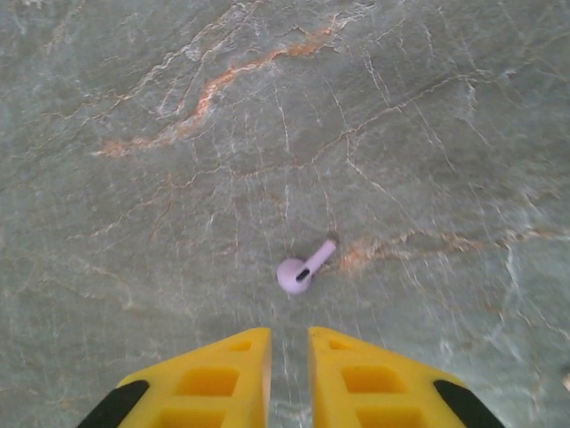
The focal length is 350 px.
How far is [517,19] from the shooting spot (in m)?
0.12

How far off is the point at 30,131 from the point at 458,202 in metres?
0.29

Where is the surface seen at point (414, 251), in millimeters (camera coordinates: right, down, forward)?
(53, 17, 147)

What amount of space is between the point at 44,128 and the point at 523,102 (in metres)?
0.29

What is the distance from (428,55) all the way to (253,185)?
0.10 metres

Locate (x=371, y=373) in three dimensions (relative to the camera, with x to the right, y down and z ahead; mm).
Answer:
(17, 33, 70)

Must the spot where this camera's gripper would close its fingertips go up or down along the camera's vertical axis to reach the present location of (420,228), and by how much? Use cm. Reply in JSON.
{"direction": "up", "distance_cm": 2.8}

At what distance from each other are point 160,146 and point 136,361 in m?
0.14

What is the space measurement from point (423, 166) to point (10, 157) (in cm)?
30.7

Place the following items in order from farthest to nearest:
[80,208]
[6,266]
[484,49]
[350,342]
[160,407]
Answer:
[6,266]
[80,208]
[484,49]
[350,342]
[160,407]

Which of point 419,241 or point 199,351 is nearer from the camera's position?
point 199,351

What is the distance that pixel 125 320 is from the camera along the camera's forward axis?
0.23 metres

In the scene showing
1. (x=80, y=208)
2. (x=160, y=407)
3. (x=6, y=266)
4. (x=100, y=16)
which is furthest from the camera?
(x=6, y=266)

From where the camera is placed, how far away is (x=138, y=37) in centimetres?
20.3

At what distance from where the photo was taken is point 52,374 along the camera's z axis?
0.912 feet

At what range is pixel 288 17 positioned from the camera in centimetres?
16.2

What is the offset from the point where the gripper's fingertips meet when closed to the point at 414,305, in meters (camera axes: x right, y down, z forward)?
(0.054, 0.005, 0.056)

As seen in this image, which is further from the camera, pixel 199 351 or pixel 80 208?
pixel 80 208

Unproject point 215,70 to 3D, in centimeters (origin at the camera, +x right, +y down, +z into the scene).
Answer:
(-3.9, -7.3, 18.2)

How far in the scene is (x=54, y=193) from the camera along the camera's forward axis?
253 mm

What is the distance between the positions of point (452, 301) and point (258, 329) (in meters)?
0.09

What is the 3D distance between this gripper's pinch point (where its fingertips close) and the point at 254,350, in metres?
0.02

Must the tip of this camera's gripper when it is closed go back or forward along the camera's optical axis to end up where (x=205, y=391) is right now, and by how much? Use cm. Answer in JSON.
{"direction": "back", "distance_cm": 2.2}

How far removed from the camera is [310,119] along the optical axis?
0.16 meters

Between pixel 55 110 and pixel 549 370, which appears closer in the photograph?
pixel 549 370

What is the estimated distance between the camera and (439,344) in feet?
0.48

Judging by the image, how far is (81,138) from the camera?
23.4 cm
